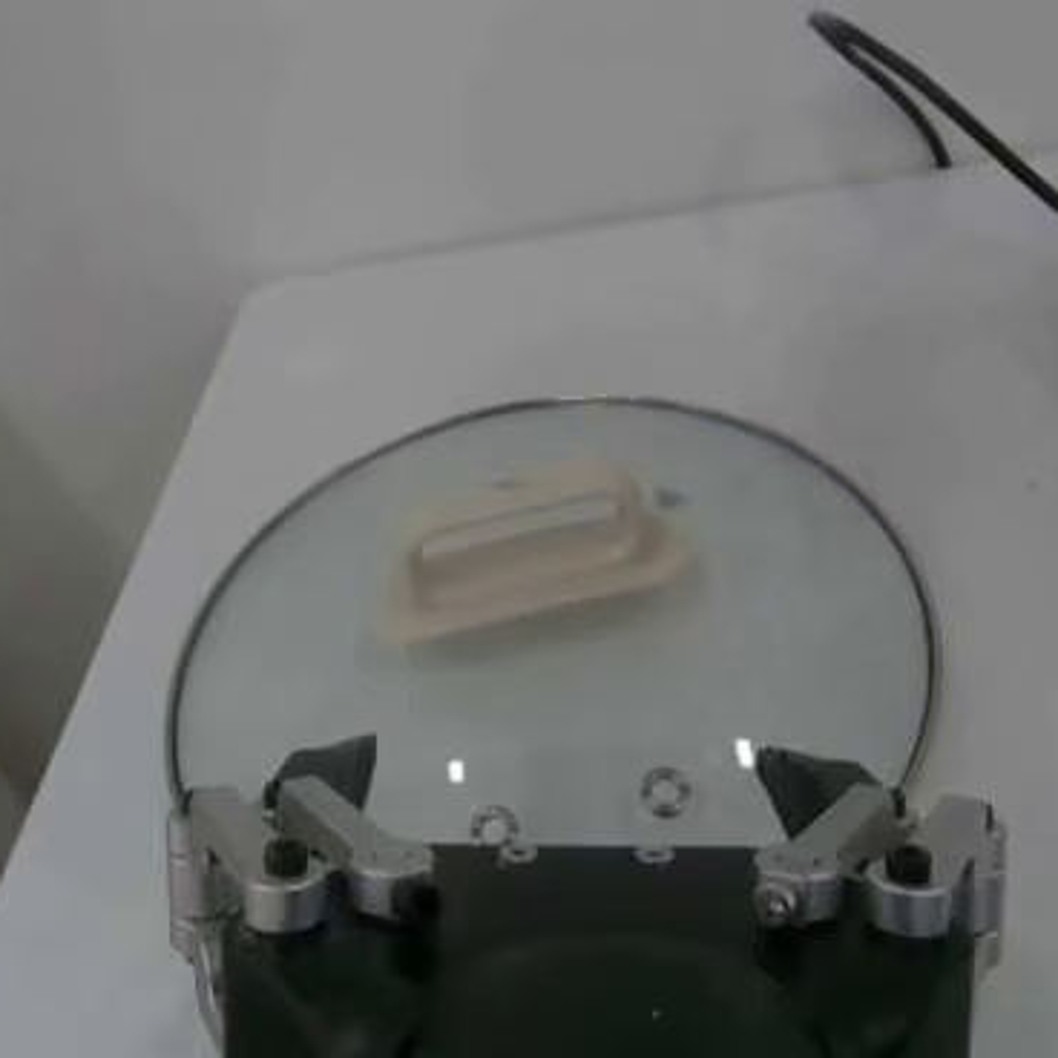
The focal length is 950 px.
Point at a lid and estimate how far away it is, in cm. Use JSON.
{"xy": [587, 596], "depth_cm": 32.2}
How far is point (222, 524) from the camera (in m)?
0.44
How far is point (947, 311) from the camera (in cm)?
47.4
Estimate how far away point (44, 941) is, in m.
0.31
